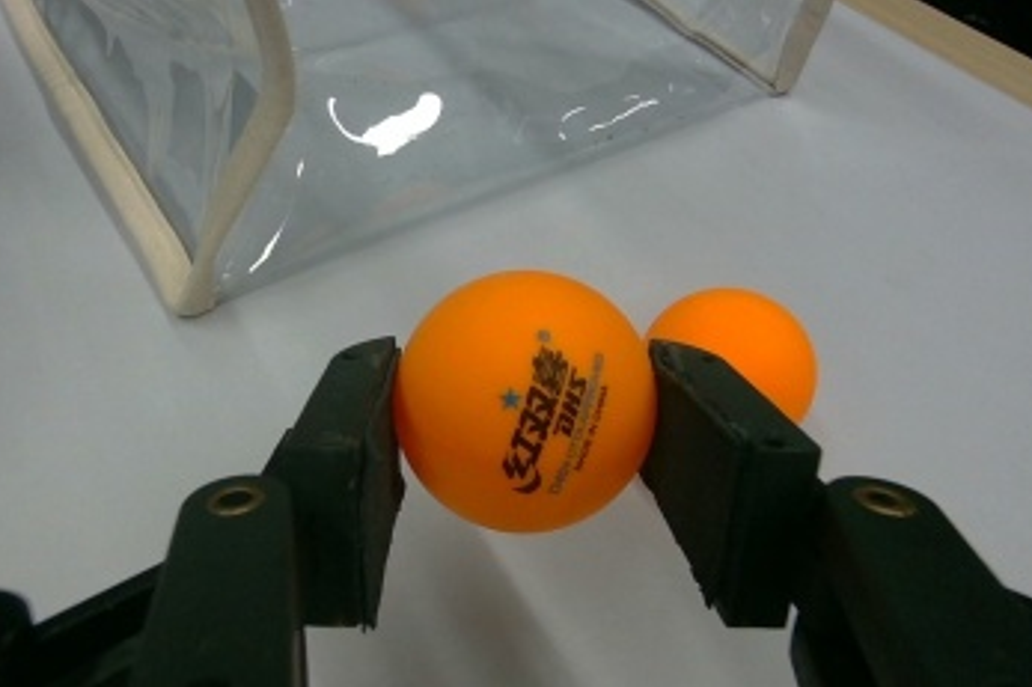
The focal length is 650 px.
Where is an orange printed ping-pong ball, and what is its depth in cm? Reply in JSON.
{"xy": [524, 379], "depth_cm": 6.6}
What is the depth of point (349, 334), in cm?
17.4
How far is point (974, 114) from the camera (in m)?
0.26
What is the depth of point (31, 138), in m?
0.21
